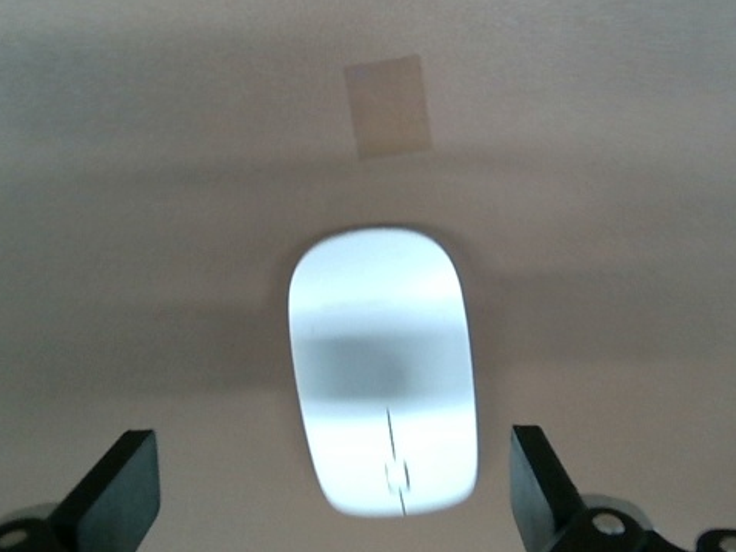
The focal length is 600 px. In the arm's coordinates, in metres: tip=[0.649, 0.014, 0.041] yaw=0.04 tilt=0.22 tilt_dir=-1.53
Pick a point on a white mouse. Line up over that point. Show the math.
White mouse: pixel (378, 323)
Going straight down, the gripper lands at: (344, 354)
Offset right in the picture ~ 0.011 m
Offset up in the picture ~ 0.012 m
Picture right, in the arm's axes = (cos(yaw), sin(yaw)) = (cos(0.04), sin(0.04)) = (0.999, 0.040)
Picture up, in the arm's axes = (-sin(yaw), cos(yaw)) = (-0.040, 0.999)
Move = offset right * picture right + offset up * picture up = 0.011 * (0.999, 0.040) + 0.012 * (-0.040, 0.999) = (0.011, 0.012) m
Target = tip + move = (0.649, 0.014) + (0.011, 0.012) = (0.660, 0.026) m
Distance to move = sqrt(0.011**2 + 0.012**2) = 0.016 m
Lined up before moving (within 0.02 m)? 0.016 < 0.02, so yes
